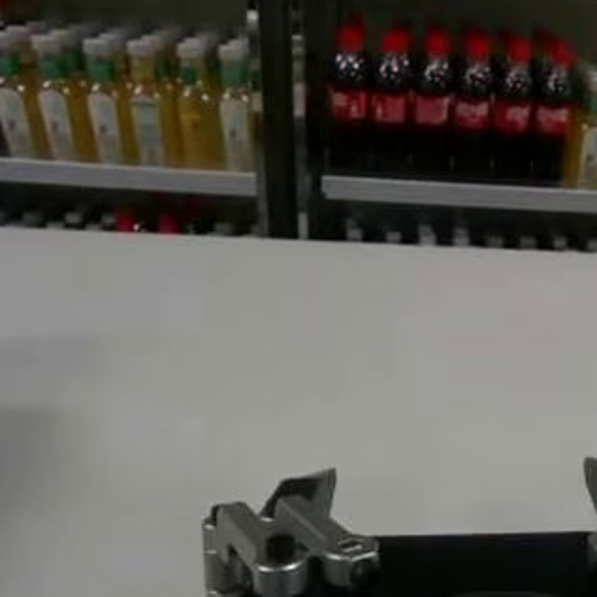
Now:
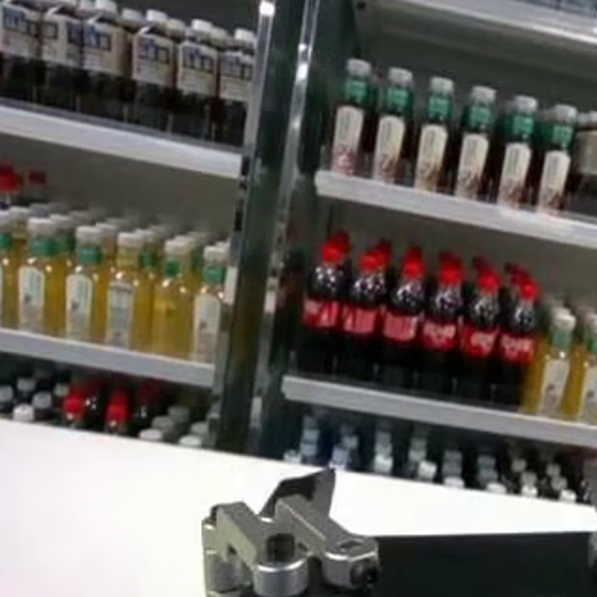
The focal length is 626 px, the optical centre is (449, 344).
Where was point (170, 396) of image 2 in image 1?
[214, 212]
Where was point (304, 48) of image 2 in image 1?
out of view
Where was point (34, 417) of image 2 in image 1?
hidden
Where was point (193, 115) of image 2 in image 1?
out of view
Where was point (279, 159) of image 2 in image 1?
out of view
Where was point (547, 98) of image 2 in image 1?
out of view
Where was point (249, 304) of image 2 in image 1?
[277, 102]
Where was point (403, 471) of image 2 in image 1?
hidden
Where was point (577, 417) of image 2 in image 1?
out of view
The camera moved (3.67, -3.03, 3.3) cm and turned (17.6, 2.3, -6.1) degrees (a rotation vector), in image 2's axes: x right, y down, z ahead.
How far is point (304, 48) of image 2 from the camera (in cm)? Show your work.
In image 1: out of view, so can't triangulate
Depth ≈ 89.1 cm
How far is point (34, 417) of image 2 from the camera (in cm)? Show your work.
In image 1: hidden, so can't triangulate
Depth ≈ 112.7 cm
